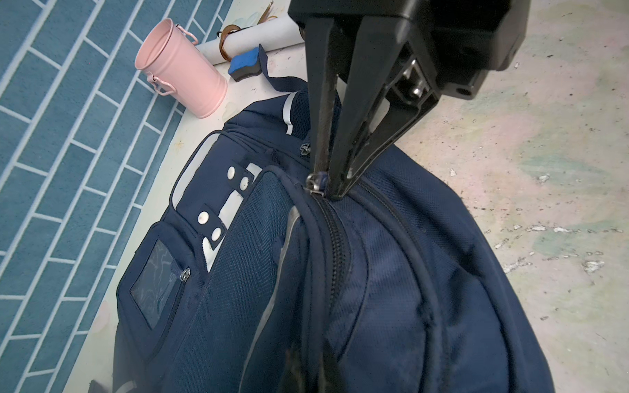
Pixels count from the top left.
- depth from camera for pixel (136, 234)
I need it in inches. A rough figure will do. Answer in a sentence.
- Pixel (136, 234) appears at a camera distance of 17 in.
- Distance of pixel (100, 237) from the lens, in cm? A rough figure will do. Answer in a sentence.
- Pixel (100, 237) sits 44 cm from the camera.
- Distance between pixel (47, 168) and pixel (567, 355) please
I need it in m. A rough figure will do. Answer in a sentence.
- A string stretched from pixel (47, 168) to pixel (567, 355) would measure 0.66 m.
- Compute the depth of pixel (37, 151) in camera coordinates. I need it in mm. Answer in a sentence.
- The estimated depth of pixel (37, 151) from the camera is 362 mm.
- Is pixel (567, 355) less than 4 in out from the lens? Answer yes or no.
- no
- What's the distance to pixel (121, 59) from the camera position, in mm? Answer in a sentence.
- Pixel (121, 59) sits 442 mm from the camera.
